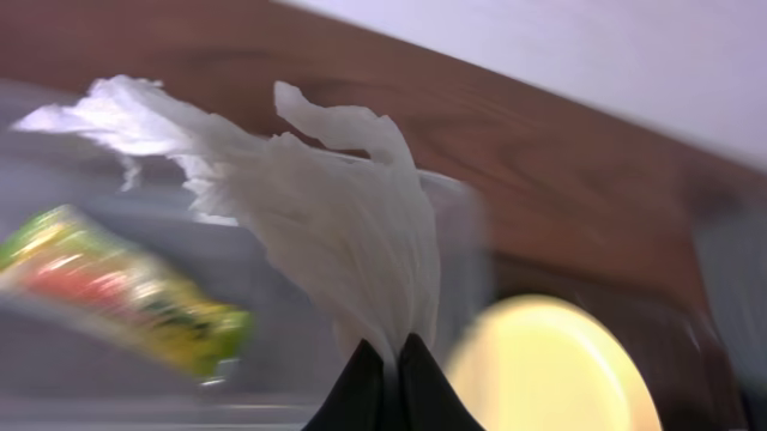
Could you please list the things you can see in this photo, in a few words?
Crumpled white tissue, black gripper tips, colourful packet, clear container, round pale-yellow object, brown wooden surface
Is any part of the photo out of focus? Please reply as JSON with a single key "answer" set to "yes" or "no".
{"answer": "yes"}
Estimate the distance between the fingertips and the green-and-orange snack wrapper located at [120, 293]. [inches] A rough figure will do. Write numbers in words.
Seven inches.
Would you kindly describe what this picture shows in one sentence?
A black gripper pinches a crumpled, thin white tissue-like piece above a translucent container with a colourful packet, with a round pale-yellow object and a brown wooden surface blurred behind.
